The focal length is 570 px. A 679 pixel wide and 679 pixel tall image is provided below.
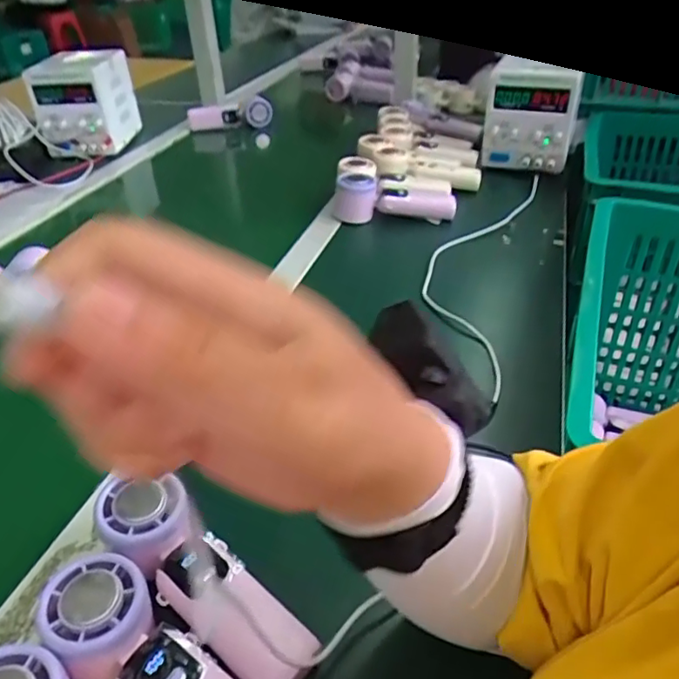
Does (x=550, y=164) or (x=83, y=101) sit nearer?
(x=550, y=164)

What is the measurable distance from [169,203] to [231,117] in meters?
0.246

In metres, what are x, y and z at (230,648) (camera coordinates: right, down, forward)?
(-0.060, 0.170, 0.315)

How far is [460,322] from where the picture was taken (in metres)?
0.591

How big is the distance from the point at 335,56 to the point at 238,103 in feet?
2.351

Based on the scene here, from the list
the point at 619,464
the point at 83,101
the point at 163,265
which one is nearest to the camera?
the point at 163,265

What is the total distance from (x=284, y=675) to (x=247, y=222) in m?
1.304

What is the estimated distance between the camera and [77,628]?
301mm

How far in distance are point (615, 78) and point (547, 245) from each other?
310 millimetres

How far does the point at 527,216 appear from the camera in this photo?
0.789 meters

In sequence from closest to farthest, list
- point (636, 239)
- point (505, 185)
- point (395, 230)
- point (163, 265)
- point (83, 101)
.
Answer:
point (163, 265), point (636, 239), point (395, 230), point (505, 185), point (83, 101)

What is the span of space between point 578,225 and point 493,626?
0.600 m

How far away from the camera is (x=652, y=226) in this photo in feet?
2.252

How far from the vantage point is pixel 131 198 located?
4.109 ft

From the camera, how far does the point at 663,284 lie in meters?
0.732

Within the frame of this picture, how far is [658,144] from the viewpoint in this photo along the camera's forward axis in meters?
0.976

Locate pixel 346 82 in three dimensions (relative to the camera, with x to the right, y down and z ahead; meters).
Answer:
(0.018, -0.697, 1.553)

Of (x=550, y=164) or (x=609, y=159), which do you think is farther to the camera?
(x=609, y=159)

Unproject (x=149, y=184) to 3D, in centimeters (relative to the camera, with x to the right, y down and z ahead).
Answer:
(-42.6, -34.6, 128.3)

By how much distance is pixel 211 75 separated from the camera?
52.58 inches

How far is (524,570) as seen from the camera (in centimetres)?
27.3

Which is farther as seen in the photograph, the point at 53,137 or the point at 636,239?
the point at 53,137

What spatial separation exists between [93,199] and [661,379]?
1.050 m
